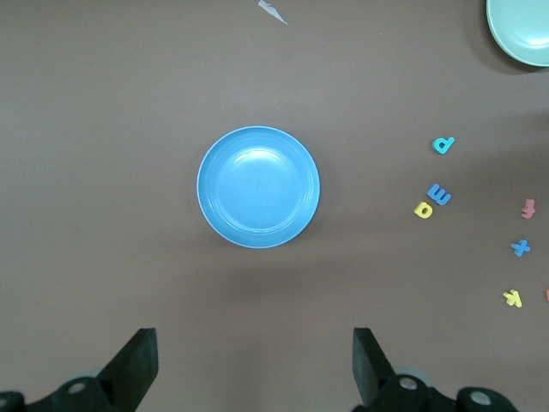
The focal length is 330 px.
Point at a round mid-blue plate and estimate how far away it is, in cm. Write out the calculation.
Position in the image: (258, 182)
Opposite edges: (197, 187), (319, 187)
Apparent size = 319 - 197 = 122 px
Actual size ~ 19.6 cm
Distance = focal length * actual size / apparent size = 330 * 19.6 / 122 = 53.0 cm
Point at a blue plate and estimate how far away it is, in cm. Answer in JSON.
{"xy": [517, 21], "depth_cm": 51.2}
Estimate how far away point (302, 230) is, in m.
0.57
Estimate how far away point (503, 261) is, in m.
0.58
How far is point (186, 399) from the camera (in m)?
0.62
